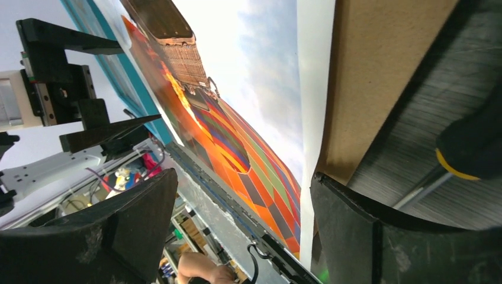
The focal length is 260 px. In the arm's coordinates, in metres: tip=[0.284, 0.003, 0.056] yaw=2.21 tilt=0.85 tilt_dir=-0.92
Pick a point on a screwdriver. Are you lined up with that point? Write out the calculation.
Screwdriver: pixel (469, 140)
Spot straight below the gripper: (287, 143)
Offset right in the image ≈ 0.069 m
Offset up in the image ≈ 0.071 m
Image right, in the arm's axes = (cos(yaw), sin(yaw)) = (cos(2.21), sin(2.21)) = (-0.597, 0.803)
Image up, in the arm's axes = (-sin(yaw), cos(yaw)) = (-0.803, -0.597)
Move = offset right × image right + offset up × image up = 0.069 × (-0.597, 0.803) + 0.071 × (-0.803, -0.597) = (-0.098, 0.013) m
Target = tip + move = (0.284, 0.003) + (-0.098, 0.013) = (0.186, 0.016) m
Distance to move = √((-0.098)² + 0.013²) = 0.099 m
Lined up (within 0.02 m)? 0.099 ≥ 0.02, so no
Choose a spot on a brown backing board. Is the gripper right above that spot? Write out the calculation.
Brown backing board: pixel (386, 31)
Spot straight below the gripper: (287, 143)
Offset right in the image ≈ 0.032 m
Offset up in the image ≈ 0.088 m
Image right, in the arm's axes = (cos(yaw), sin(yaw)) = (cos(2.21), sin(2.21)) = (-0.597, 0.803)
Image up, in the arm's axes = (-sin(yaw), cos(yaw)) = (-0.803, -0.597)
Move = offset right × image right + offset up × image up = 0.032 × (-0.597, 0.803) + 0.088 × (-0.803, -0.597) = (-0.090, -0.027) m
Target = tip + move = (0.284, 0.003) + (-0.090, -0.027) = (0.194, -0.024) m
Distance to move = √((-0.090)² + (-0.027)²) = 0.094 m
Lined up (within 0.02 m)? 0.094 ≥ 0.02, so no
